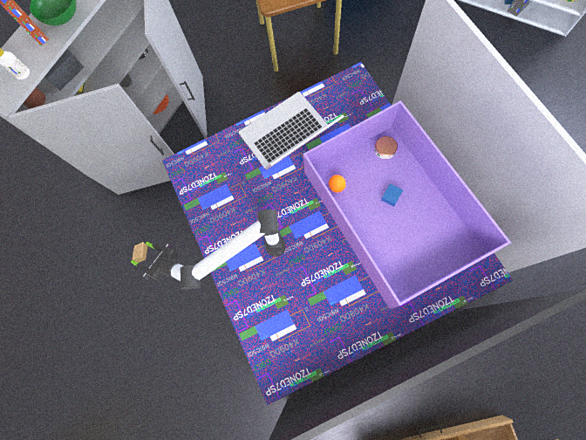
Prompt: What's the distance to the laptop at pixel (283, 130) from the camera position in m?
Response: 1.58 m.

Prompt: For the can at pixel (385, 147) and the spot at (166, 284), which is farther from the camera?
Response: The spot at (166, 284).

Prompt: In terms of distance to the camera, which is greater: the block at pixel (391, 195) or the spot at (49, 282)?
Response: The spot at (49, 282).

